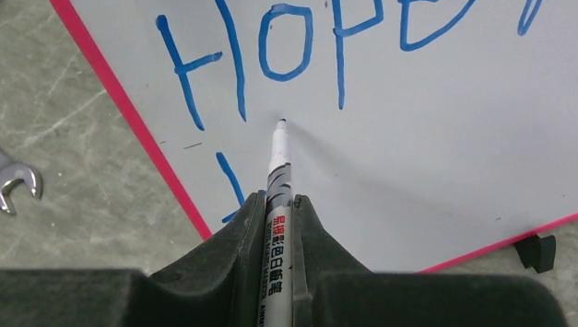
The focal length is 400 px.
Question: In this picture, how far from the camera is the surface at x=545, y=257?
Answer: Roughly 29.3 cm

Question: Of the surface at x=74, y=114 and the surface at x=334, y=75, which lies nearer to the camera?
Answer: The surface at x=334, y=75

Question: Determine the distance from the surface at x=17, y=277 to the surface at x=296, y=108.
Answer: Roughly 15.6 cm

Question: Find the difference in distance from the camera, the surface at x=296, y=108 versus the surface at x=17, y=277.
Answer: Roughly 15.0 cm

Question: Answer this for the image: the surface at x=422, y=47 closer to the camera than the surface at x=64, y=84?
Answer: Yes

